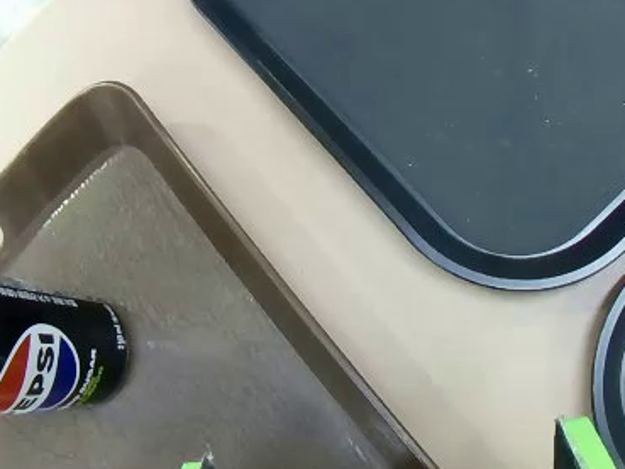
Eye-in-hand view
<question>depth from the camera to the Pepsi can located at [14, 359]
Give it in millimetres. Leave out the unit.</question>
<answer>185</answer>
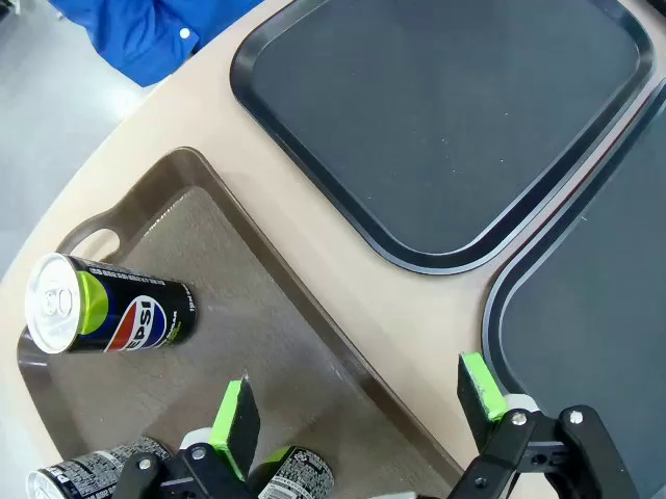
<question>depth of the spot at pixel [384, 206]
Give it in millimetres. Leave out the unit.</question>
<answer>247</answer>
